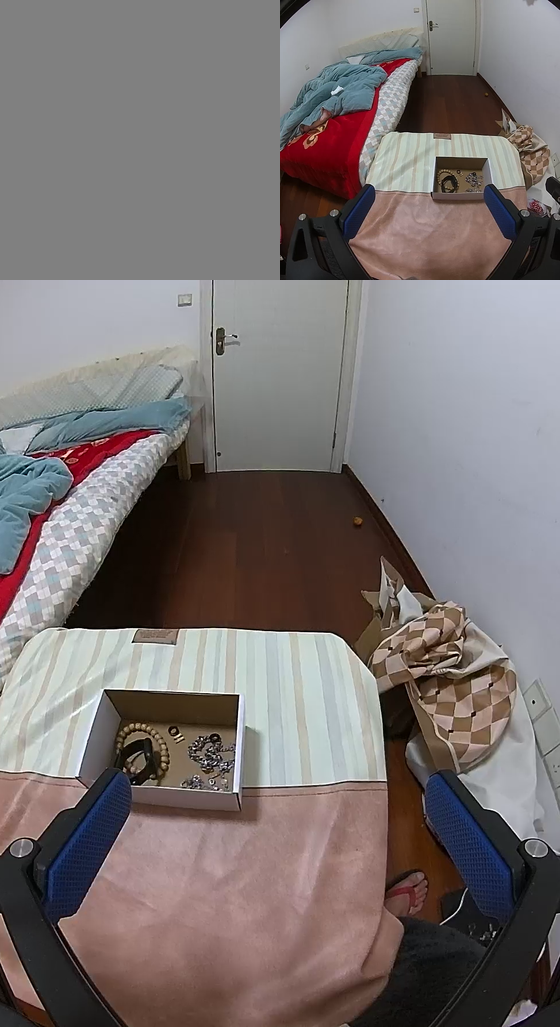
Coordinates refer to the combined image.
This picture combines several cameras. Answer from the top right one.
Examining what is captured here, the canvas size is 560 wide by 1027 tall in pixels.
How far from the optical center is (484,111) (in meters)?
1.395

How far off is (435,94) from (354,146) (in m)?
1.449

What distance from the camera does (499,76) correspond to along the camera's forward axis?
52.93 inches

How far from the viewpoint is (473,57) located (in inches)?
74.08

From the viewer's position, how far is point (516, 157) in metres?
0.437

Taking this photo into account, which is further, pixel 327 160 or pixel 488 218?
pixel 327 160

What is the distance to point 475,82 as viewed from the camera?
1.951 metres

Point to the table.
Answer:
[428,232]

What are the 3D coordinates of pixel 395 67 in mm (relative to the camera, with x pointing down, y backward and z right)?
(-767, -1230, -272)

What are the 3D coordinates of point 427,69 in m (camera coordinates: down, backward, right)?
(-1.299, -2.177, 0.113)

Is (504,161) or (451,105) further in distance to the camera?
(451,105)

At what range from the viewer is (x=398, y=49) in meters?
1.762

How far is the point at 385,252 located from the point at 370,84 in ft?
2.866

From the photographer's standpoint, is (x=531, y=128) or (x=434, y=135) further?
(x=531, y=128)

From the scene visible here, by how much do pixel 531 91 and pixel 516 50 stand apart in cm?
48.4

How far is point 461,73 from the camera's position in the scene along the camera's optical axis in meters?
2.186

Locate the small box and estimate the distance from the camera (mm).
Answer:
[489, 172], 358 mm

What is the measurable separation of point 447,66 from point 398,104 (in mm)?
1839

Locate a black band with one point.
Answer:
[450, 183]

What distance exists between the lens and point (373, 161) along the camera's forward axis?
1.675 feet
